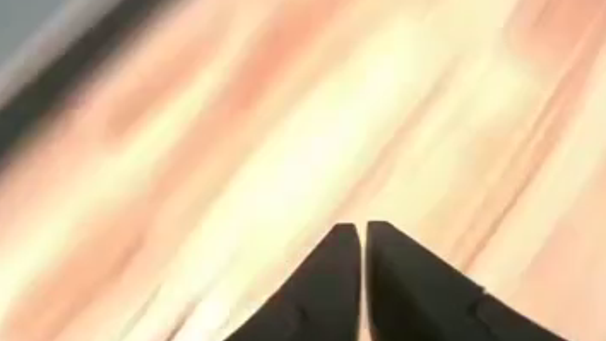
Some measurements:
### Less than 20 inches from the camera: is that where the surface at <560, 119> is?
Yes.

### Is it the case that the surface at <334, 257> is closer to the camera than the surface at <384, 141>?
Yes.

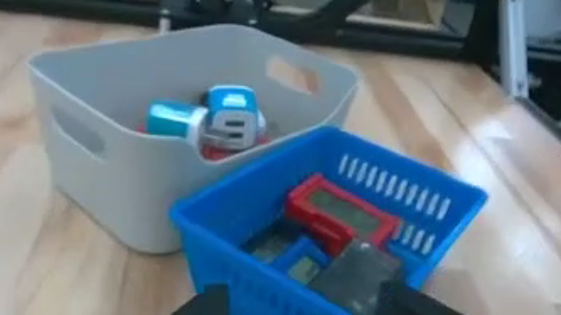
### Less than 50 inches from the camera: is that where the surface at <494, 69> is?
Yes.

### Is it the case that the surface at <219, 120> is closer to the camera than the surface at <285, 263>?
No.

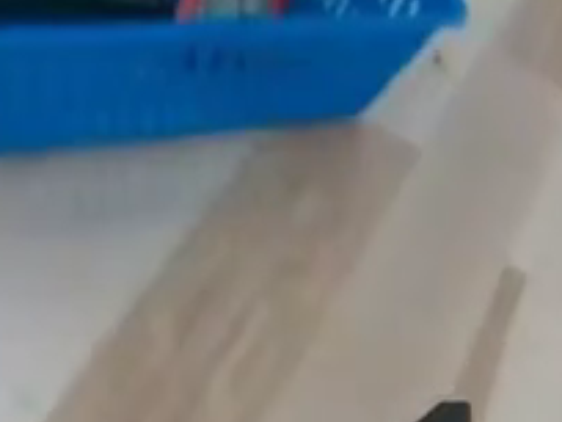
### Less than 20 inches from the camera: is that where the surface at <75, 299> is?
Yes.

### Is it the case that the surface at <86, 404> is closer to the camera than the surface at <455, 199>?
Yes.

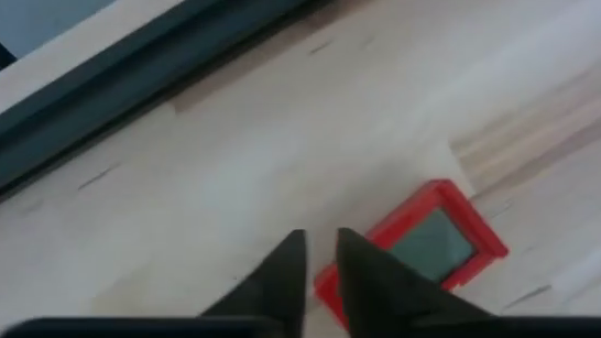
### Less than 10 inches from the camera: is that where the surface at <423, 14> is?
Yes.

